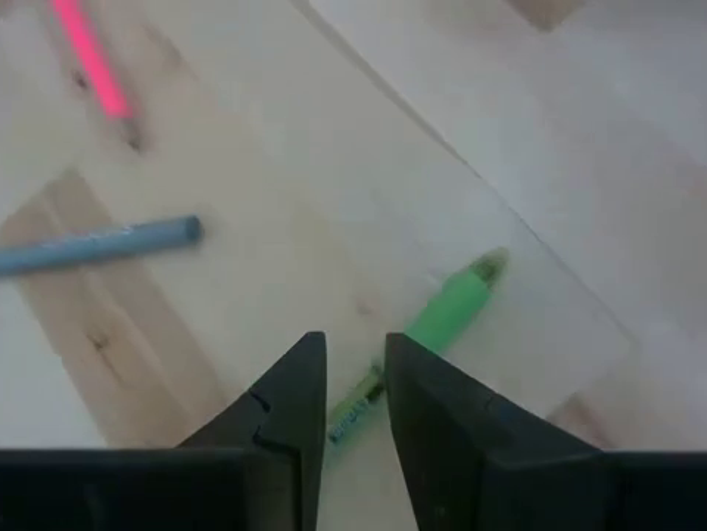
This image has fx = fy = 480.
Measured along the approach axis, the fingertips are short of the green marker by 1.4 cm.
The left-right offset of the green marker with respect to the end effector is 2.4 cm to the right.
